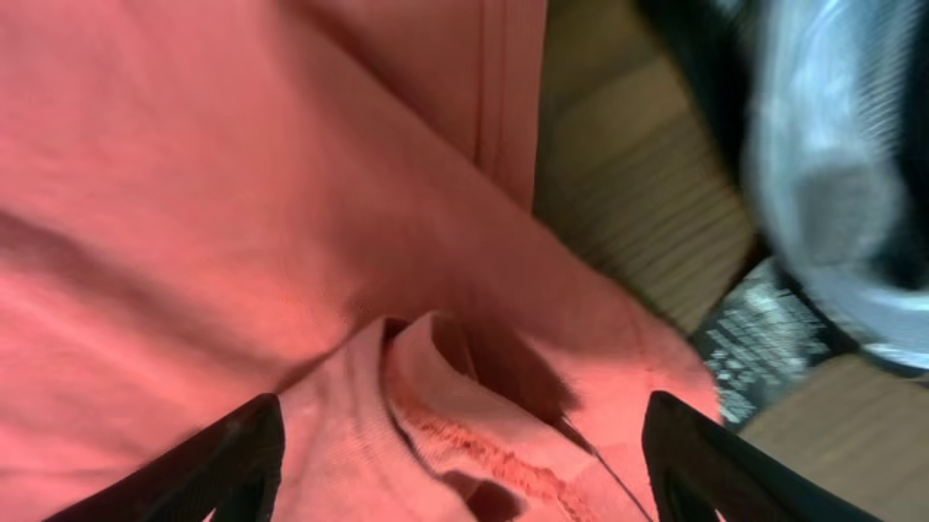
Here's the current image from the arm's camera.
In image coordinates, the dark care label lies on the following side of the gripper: right.
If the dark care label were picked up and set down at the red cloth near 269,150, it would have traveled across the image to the left.
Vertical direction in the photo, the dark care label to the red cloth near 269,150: up.
